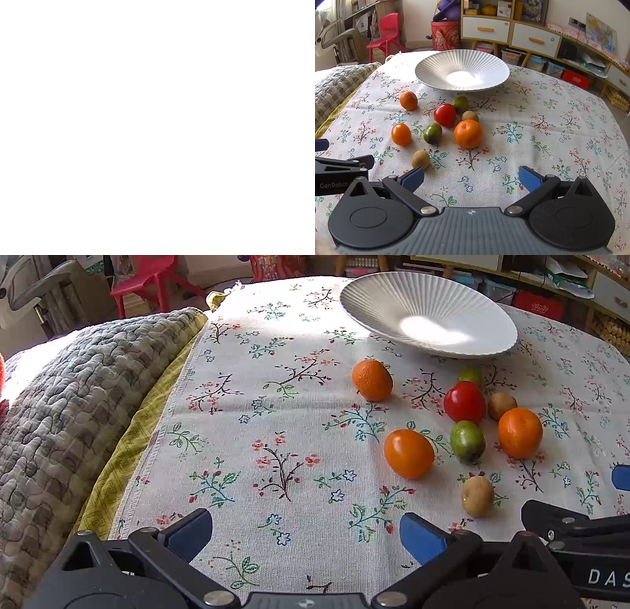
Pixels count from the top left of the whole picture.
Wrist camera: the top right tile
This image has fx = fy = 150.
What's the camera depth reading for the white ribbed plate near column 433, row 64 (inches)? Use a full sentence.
The white ribbed plate near column 433, row 64 appears at a camera distance of 12.8 inches.
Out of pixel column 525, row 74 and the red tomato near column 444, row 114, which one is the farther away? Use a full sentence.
From the camera's viewpoint, the farther of pixel column 525, row 74 and the red tomato near column 444, row 114 is pixel column 525, row 74.
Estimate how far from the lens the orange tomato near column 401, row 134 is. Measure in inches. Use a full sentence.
From the look of it, the orange tomato near column 401, row 134 is 7.7 inches from the camera.
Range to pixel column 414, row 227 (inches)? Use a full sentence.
The camera sees pixel column 414, row 227 at a depth of 1.7 inches.
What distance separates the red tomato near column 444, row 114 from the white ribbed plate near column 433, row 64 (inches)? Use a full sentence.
The estimated distance from the white ribbed plate near column 433, row 64 to the red tomato near column 444, row 114 is 7.1 inches.
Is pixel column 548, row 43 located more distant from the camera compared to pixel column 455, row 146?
Yes.
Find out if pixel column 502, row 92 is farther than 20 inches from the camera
No.
